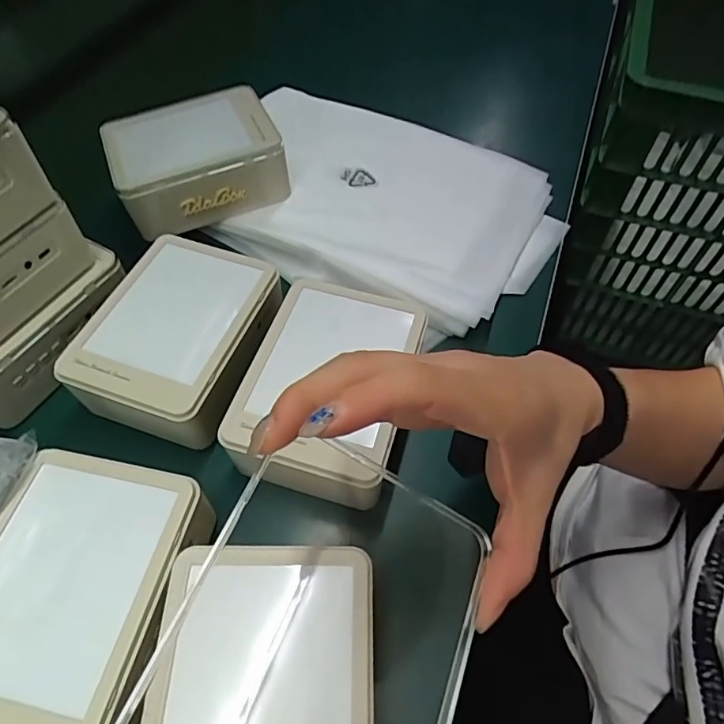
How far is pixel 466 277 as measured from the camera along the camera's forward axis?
1.374 feet

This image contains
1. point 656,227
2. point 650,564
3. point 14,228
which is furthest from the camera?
point 656,227

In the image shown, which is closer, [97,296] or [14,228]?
[14,228]

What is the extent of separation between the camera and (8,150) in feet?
0.95

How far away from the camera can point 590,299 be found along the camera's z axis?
719 mm

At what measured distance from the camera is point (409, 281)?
41.4 cm

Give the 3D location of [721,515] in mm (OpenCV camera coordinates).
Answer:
(230, 99, 325)

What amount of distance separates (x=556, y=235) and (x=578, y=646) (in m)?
0.34

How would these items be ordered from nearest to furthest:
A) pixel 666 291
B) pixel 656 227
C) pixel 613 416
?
pixel 613 416
pixel 656 227
pixel 666 291

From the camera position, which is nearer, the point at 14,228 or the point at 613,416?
the point at 613,416

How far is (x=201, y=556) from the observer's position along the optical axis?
0.27 metres

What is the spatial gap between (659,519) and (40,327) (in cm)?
46.2

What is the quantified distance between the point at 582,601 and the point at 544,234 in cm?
31.3

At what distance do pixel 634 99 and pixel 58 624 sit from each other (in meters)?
0.64

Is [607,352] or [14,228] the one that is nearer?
[14,228]

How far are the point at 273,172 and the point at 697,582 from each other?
43.0cm

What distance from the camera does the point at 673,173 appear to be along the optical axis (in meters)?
0.54

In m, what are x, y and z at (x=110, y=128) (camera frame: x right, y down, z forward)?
(-0.218, -0.202, 0.440)

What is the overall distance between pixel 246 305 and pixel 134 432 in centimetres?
12.1

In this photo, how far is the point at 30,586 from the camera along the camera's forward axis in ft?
0.92

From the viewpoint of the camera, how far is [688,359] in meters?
0.74

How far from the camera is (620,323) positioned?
736 mm

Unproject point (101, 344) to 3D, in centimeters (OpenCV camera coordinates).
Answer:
(-36.8, -2.5, 71.7)
